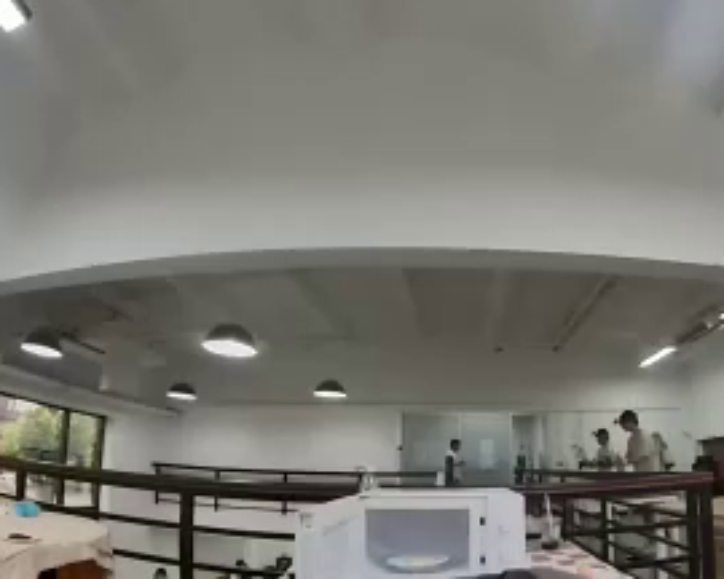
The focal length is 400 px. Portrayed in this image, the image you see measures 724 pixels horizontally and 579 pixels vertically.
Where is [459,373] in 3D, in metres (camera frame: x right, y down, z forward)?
(1.235, 1.075, 5.031)

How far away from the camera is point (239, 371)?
5.541 metres

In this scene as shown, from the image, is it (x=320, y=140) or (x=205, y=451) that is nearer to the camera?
(x=320, y=140)

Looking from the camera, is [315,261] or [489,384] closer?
[315,261]

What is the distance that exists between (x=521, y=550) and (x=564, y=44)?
2517 mm

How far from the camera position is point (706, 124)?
1935mm

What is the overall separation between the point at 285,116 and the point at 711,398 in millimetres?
5842

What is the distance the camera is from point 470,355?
200.77 inches

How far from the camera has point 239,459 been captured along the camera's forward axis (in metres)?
5.122

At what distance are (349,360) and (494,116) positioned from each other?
3.793 metres

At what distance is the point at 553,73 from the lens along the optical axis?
7.170 ft

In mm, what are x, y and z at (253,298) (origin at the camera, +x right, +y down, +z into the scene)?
(-1199, 85, 4642)

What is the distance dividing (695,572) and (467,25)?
10.360 feet

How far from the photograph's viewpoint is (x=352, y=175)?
2276 mm

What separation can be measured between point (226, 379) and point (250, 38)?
424.8cm

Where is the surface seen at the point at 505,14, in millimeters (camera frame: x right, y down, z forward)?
(668, -1532, 1977)

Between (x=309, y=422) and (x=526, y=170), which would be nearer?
(x=526, y=170)

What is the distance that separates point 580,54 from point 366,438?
4.538 metres

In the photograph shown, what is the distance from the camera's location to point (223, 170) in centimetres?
249.5

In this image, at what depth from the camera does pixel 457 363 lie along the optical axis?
5.089m

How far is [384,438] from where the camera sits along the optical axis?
489.6 centimetres
